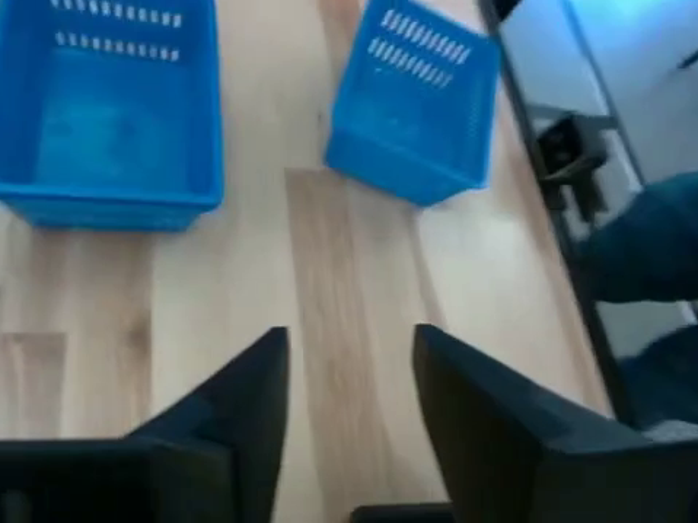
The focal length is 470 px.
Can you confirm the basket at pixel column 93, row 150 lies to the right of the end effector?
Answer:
nope
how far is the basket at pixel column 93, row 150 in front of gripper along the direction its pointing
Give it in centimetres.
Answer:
The basket at pixel column 93, row 150: 20.2 centimetres.
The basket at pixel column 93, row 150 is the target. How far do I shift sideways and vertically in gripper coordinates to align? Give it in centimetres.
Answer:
It's 14.4 centimetres left and 2.3 centimetres up.
